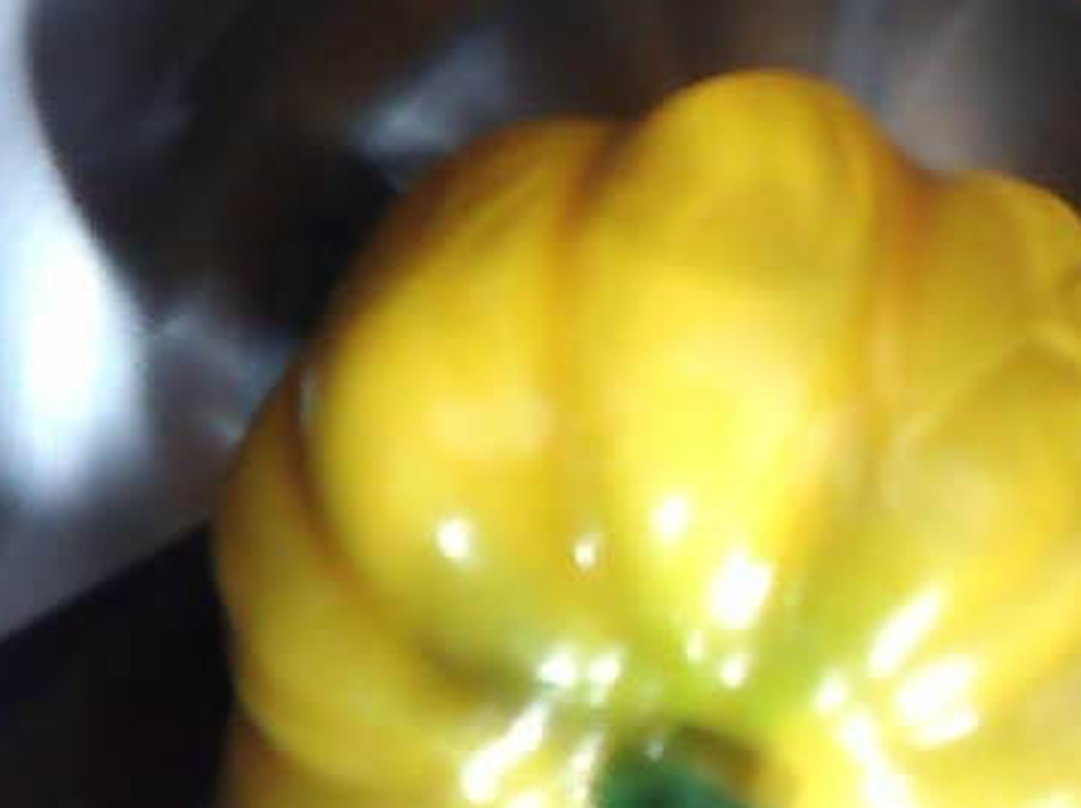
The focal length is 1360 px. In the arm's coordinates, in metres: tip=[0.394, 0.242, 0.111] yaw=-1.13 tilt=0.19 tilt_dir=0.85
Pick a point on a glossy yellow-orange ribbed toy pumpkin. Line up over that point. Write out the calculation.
Glossy yellow-orange ribbed toy pumpkin: pixel (743, 525)
Where the gripper would land: (746, 542)
Gap right in the picture ≈ 0.002 m
Gap up in the picture ≈ 0.021 m
Picture right, in the arm's axes = (cos(yaw), sin(yaw)) = (cos(-1.13), sin(-1.13)) = (0.427, -0.904)
Picture up, in the arm's axes = (-sin(yaw), cos(yaw)) = (0.904, 0.427)
Move = gap right × picture right + gap up × picture up = 0.002 × (0.427, -0.904) + 0.021 × (0.904, 0.427) = (0.020, 0.007) m
Target = tip + move = (0.394, 0.242) + (0.020, 0.007) = (0.414, 0.249) m
Distance to move = √(0.020² + 0.007²) = 0.021 m
Lined up before moving (within 0.02 m)? 0.021 ≥ 0.02, so no
